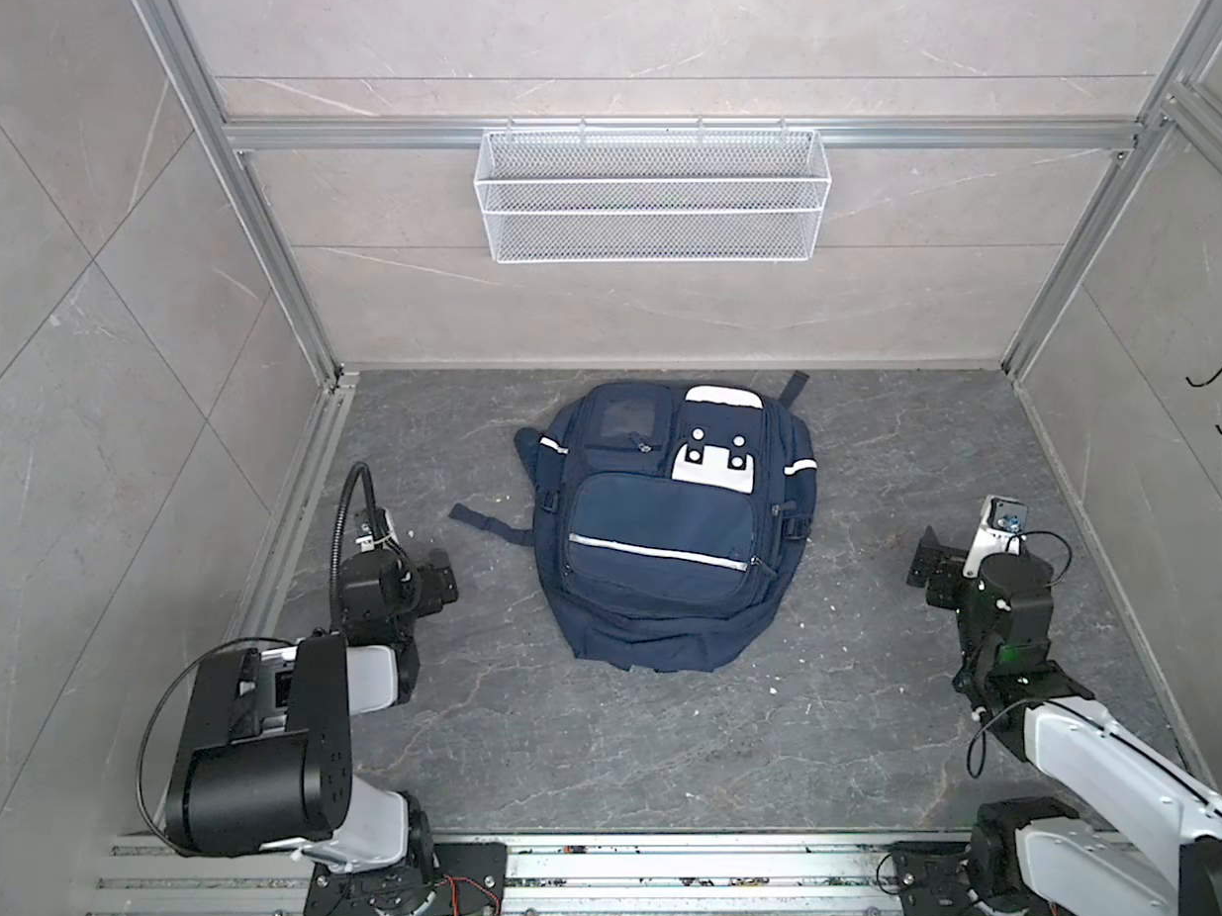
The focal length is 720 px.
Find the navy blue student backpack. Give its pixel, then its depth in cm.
(669, 524), 94.0 cm
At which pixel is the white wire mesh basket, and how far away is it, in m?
(730, 204), 0.897 m
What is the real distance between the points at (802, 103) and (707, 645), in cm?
69.4
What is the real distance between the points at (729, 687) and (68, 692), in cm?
70.2
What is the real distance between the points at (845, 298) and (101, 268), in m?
0.992
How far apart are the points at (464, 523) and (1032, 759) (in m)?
0.734
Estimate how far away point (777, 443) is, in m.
1.041
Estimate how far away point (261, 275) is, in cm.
107.4
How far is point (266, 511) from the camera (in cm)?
109.2
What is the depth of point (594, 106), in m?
0.923
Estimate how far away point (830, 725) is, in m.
0.860
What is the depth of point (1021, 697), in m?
0.625
